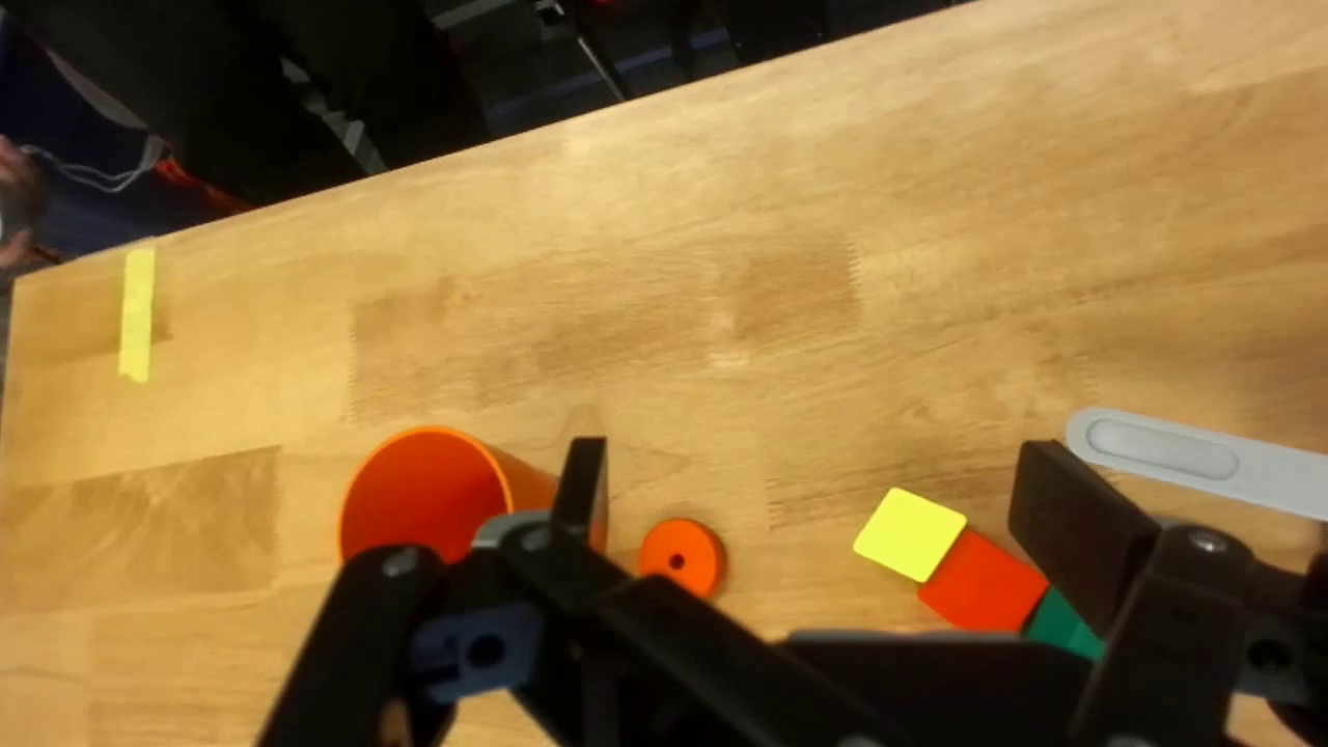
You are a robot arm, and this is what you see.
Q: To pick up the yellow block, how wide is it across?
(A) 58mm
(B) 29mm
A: B
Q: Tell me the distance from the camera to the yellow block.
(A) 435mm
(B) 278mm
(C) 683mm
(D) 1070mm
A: B
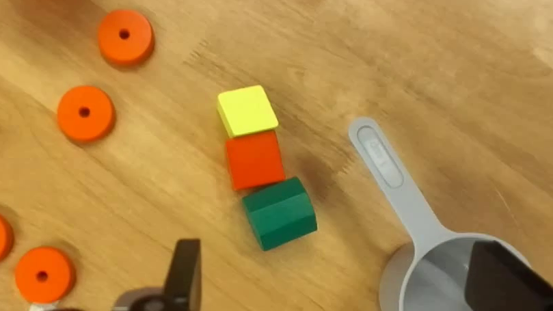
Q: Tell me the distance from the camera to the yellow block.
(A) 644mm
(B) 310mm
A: B
